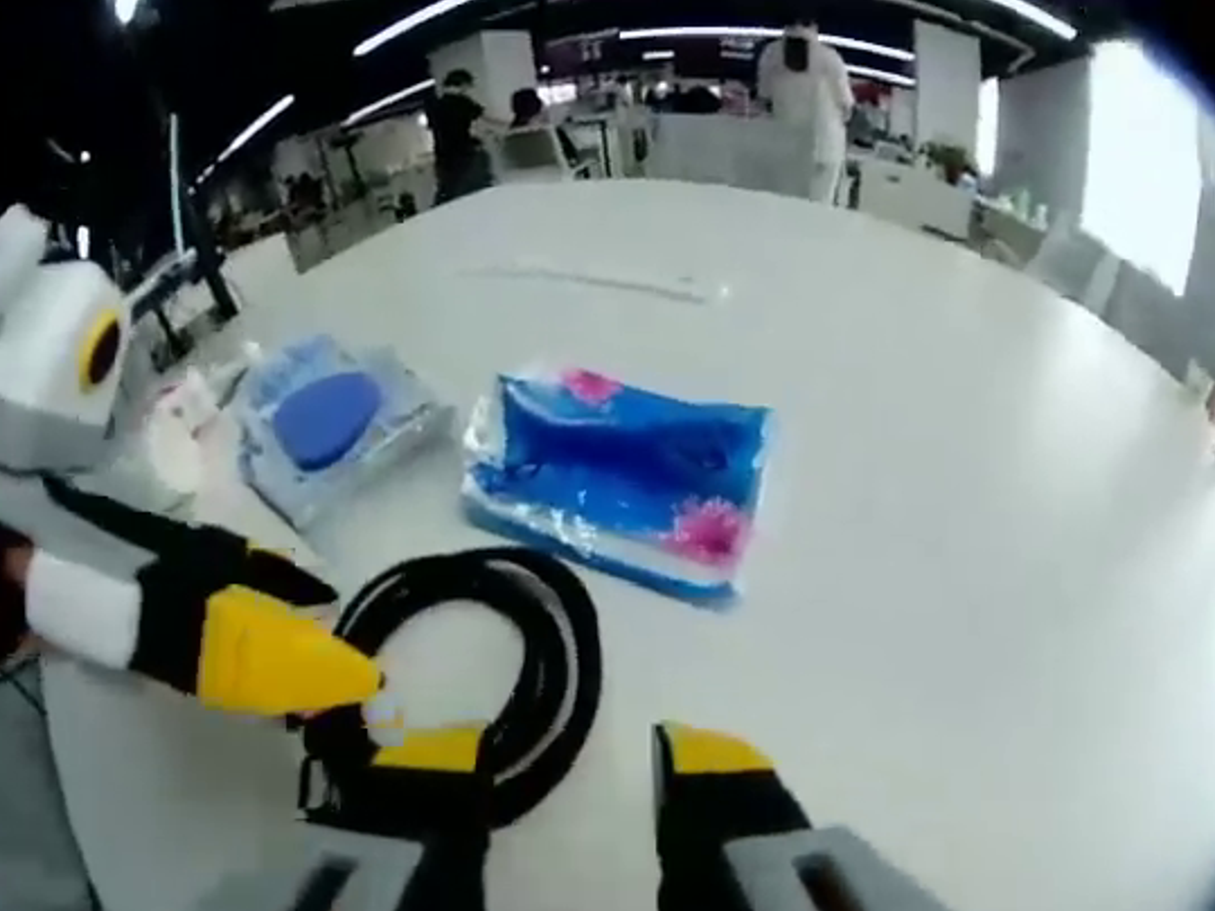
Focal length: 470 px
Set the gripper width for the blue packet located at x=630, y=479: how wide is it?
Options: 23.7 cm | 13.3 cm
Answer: 13.3 cm
